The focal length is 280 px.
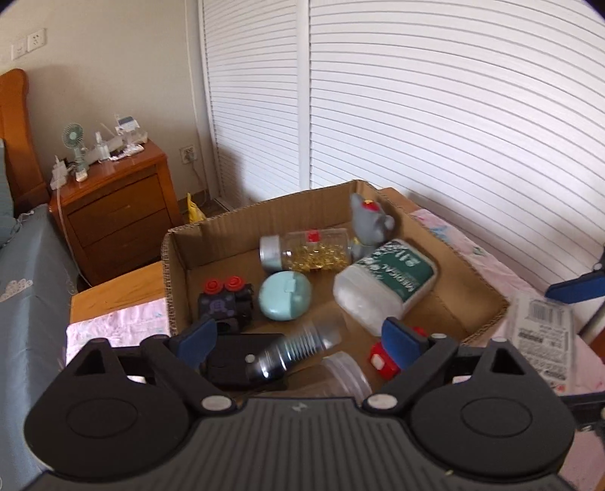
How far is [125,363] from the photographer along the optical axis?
0.254 feet

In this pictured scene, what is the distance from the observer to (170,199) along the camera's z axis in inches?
39.03

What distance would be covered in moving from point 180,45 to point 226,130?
51.9 centimetres

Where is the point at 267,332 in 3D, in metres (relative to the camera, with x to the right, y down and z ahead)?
(-0.030, 0.073, 0.252)

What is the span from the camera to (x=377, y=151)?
1.908 ft

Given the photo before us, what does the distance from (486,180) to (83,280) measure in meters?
1.255

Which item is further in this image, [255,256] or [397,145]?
[397,145]

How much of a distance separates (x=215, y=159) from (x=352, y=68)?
3.447 feet

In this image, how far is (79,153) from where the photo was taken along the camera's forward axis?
0.803 meters

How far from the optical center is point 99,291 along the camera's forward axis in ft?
1.018

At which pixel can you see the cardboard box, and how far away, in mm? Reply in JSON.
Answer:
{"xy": [477, 280], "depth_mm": 214}

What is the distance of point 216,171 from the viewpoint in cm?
144.9

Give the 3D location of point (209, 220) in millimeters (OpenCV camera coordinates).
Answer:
(-100, -36, 300)

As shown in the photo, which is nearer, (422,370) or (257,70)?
(422,370)

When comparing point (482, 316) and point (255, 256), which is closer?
point (482, 316)

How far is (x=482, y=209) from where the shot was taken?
0.442 m

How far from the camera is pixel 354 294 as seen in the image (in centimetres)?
24.2

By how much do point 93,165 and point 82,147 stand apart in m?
0.098
